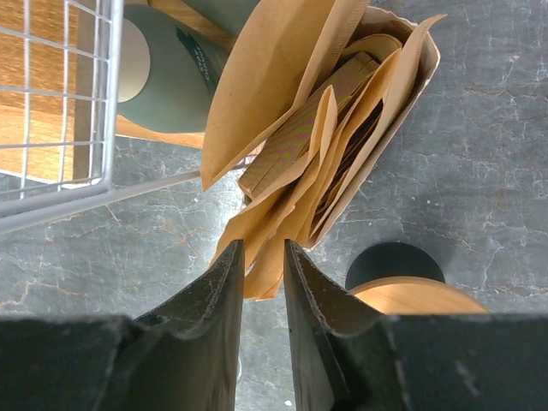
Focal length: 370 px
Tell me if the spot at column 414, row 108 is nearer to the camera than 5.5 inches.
no

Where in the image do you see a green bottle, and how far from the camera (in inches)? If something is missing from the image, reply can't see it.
column 164, row 86, 8.8 inches

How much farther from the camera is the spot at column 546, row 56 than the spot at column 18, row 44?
Close to 7.0 inches.

